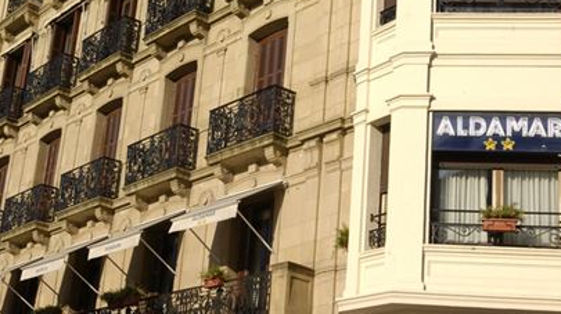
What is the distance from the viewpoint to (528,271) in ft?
48.3

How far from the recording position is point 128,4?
2626cm

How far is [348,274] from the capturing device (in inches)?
630

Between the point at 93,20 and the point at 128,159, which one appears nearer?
the point at 128,159

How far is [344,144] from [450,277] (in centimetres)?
403

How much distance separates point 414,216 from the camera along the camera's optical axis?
50.4 ft

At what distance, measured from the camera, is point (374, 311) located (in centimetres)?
1510

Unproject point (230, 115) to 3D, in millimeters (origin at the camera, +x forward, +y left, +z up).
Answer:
(20454, 910, 758)

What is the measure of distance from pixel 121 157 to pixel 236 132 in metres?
4.63

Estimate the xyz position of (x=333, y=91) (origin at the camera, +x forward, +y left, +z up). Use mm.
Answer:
(18795, -881, 1090)

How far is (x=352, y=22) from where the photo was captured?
18.9 meters

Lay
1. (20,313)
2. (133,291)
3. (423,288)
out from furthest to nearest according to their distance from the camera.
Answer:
(20,313) > (133,291) > (423,288)

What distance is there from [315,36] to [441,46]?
3.84m

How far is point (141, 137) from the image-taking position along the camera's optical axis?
23.4 m

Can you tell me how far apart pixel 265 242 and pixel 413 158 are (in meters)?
4.17

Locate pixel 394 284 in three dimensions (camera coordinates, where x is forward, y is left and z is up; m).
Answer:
(14.88, -1.50, -1.69)

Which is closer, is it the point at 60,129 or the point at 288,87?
the point at 288,87

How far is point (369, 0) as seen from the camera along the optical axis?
57.8 ft

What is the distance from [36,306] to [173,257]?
4.85 m

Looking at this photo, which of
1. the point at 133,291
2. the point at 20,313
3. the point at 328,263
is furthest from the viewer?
the point at 20,313

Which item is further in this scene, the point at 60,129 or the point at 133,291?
the point at 60,129

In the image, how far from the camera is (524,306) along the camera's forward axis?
47.0ft

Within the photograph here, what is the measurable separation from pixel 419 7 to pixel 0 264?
14494mm
